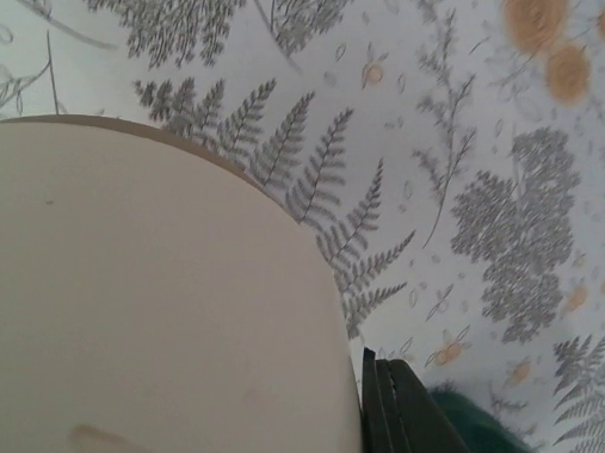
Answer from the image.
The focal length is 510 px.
[request] Given 20 mm, is point 48,266 nearer the camera than that? Reply YES or NO.
[reply] NO
[request] Range to point 460,421? Give it in millimeters.
[reply] 266 mm
[request] How far into the scene is point 550,397, counting from the camera? Give it in millimeters.
[reply] 333 mm
[request] What is the true 3D distance from point 411,428 to point 460,421? Give it in millimeters.
[reply] 225 mm
[request] Say whether point 411,428 sits closer to the lens than point 433,61 does. Reply YES or NO.
[reply] YES
